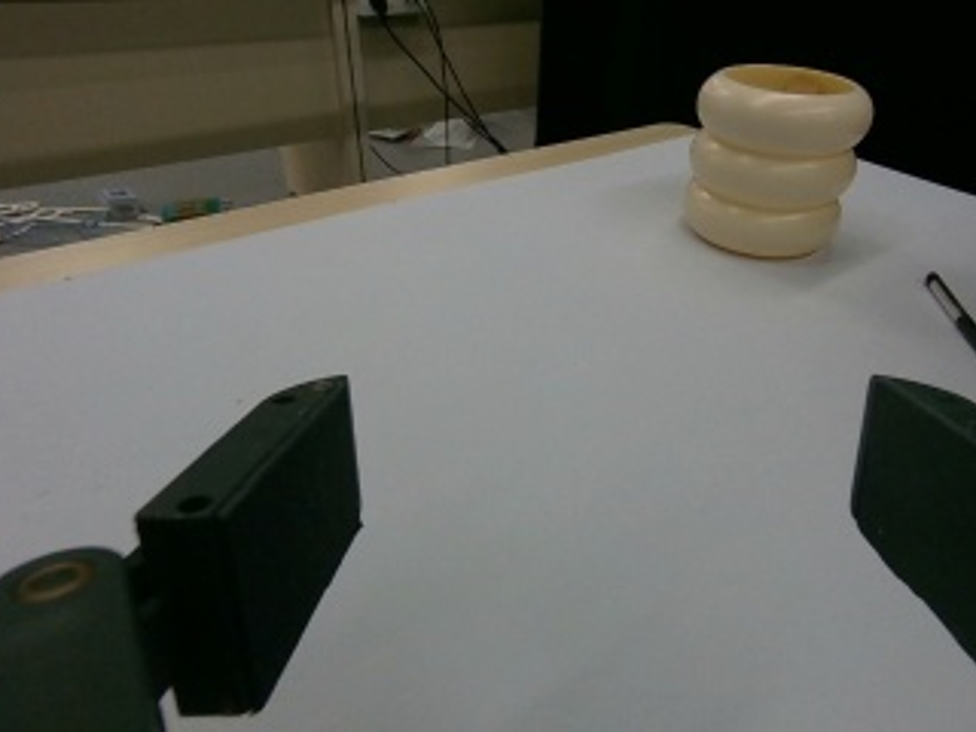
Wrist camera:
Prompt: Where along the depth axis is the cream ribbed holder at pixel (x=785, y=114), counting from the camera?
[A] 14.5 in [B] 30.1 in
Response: A

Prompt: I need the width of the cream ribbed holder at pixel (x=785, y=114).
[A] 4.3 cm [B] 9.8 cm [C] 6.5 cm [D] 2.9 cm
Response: B

